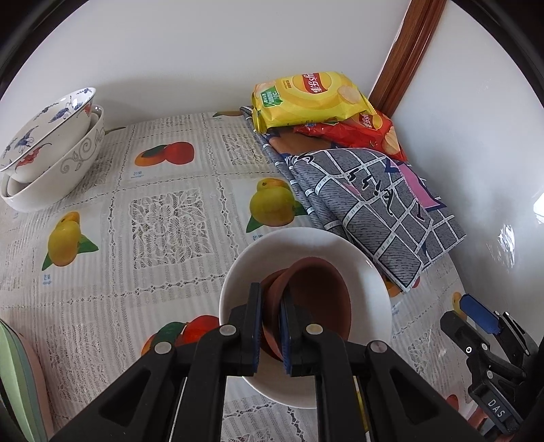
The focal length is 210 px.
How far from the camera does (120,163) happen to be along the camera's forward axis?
0.716 feet

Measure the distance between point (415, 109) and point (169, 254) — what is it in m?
0.584

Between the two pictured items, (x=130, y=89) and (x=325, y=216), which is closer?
(x=325, y=216)

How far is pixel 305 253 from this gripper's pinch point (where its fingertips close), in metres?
0.045

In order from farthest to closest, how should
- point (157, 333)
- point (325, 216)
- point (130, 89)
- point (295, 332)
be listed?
point (130, 89) → point (325, 216) → point (157, 333) → point (295, 332)

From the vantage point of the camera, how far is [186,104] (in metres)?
0.300

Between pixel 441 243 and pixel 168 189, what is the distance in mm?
378

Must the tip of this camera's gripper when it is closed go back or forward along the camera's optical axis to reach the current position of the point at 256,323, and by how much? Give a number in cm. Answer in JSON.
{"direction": "back", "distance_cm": 5.1}

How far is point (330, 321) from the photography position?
0.119 m

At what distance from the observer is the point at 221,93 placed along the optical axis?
12.19 inches

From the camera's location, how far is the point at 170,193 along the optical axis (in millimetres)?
207

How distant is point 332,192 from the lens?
194 millimetres

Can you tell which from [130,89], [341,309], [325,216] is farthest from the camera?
[130,89]

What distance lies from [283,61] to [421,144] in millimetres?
371

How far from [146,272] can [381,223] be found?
0.220m

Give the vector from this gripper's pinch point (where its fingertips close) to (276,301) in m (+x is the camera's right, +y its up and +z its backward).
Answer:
(0.004, 0.003, 0.031)

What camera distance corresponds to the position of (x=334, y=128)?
295 mm

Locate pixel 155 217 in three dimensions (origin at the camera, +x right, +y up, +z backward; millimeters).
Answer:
(-115, 19, -190)

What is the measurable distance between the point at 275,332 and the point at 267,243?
6.1 centimetres

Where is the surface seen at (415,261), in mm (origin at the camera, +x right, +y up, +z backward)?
(135, -23, -158)

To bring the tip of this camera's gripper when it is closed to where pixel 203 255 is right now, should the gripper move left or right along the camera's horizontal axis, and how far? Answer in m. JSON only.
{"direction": "left", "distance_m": 0.060}

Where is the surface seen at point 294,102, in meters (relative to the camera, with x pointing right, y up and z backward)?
(0.037, 0.189, -0.250)

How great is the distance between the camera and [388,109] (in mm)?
407

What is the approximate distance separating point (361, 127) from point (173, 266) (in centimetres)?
33.9

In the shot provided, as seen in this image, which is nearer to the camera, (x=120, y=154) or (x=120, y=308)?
(x=120, y=308)

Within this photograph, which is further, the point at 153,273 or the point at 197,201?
the point at 197,201

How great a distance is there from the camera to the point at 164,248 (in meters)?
0.179
